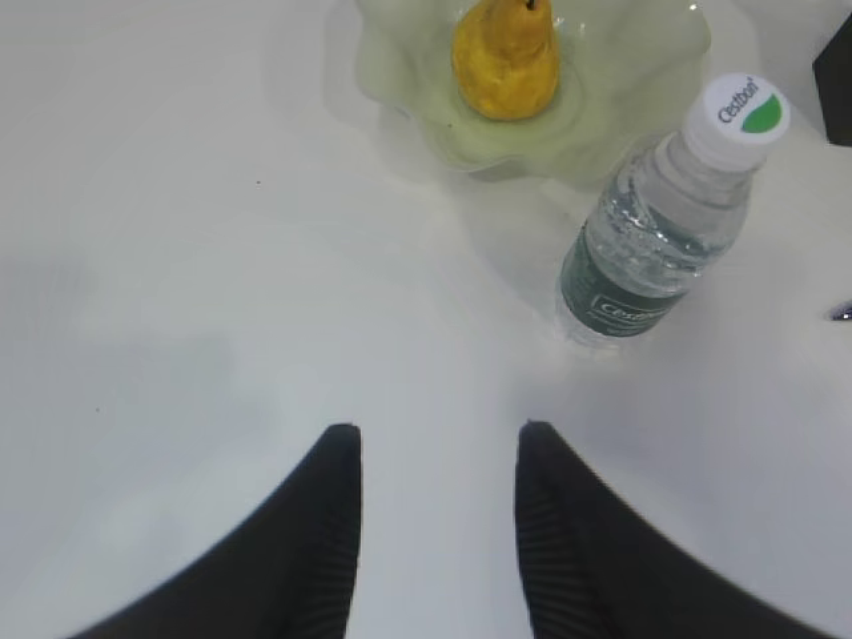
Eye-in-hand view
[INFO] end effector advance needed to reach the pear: 0.310 m
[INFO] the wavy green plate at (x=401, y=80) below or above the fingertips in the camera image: above
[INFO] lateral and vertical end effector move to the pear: right: 0.043 m, up: 0.064 m
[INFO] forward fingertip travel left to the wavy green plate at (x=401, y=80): 0.335 m
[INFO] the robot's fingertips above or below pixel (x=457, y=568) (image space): above
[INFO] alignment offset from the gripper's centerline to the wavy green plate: left: 0.020 m, up: 0.052 m
